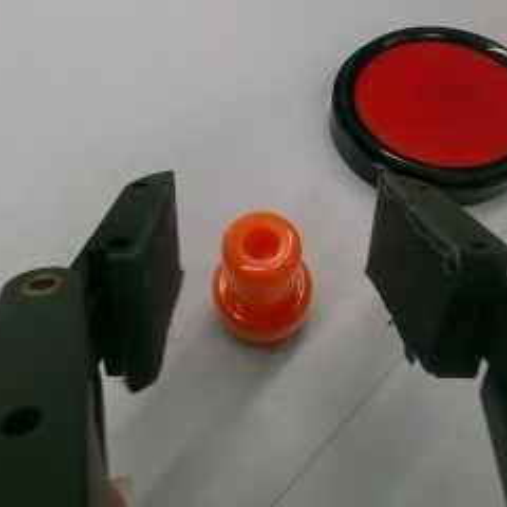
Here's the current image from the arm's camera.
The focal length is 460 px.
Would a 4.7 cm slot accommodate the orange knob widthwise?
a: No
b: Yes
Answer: b
